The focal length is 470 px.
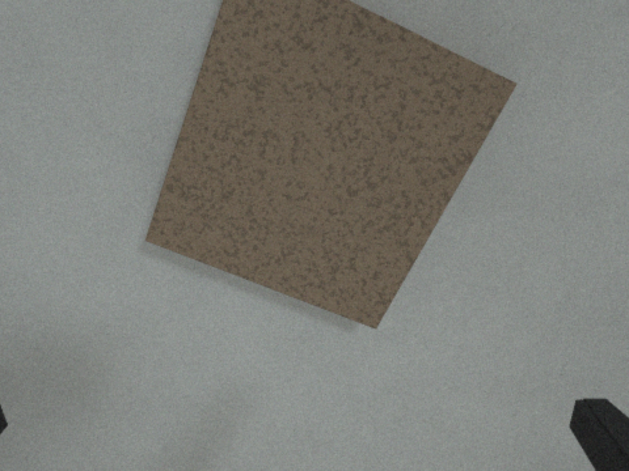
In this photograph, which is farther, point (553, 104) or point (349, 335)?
point (349, 335)

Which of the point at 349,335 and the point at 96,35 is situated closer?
the point at 96,35

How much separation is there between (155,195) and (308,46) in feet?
0.41

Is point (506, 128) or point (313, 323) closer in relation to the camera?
point (506, 128)

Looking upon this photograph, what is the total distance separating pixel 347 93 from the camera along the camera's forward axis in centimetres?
22.6

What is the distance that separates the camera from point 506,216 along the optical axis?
0.28 metres

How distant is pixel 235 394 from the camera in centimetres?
33.2

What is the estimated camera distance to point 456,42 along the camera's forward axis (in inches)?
9.51

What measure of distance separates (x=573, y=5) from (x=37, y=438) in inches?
17.49

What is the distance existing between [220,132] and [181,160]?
2.5cm

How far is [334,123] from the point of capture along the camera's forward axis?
232mm

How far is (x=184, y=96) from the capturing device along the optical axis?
25.4 centimetres

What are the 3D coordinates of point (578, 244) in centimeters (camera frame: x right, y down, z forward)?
(16.1, 0.5, 28.3)

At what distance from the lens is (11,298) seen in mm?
305

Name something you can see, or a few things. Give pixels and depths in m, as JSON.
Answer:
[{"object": "box", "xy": [321, 151], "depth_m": 0.237}]

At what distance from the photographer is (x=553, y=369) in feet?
1.05

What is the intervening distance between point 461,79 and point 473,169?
0.201ft

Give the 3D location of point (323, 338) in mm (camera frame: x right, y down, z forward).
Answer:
(6, 69, 312)
